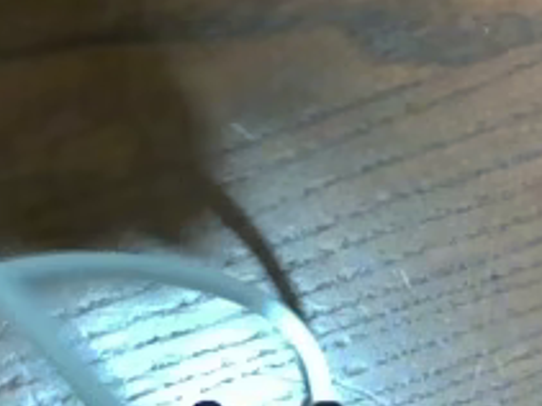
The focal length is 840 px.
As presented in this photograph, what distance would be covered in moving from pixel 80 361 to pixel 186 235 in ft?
0.08

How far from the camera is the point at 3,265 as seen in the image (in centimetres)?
11.6

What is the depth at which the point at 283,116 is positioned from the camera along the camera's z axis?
0.12m

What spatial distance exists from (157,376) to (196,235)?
22 mm

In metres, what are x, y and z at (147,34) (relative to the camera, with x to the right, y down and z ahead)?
(-0.017, -0.023, 0.112)

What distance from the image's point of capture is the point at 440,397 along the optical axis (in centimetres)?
13.9

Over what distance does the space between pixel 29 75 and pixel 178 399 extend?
2.07 inches

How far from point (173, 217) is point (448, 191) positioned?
1.68 inches

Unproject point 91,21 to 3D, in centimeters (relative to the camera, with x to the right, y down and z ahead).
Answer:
(-2.4, -2.4, 11.0)

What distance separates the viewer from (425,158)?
0.13m

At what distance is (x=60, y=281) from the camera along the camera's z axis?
0.389 feet

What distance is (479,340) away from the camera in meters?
0.14

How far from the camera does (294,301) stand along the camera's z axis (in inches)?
5.05

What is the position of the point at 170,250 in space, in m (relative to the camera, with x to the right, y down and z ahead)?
(-0.014, 0.007, 0.121)

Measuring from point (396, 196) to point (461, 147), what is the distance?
0.01 meters

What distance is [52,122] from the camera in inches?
4.42

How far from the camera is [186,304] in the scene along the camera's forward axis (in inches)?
4.88
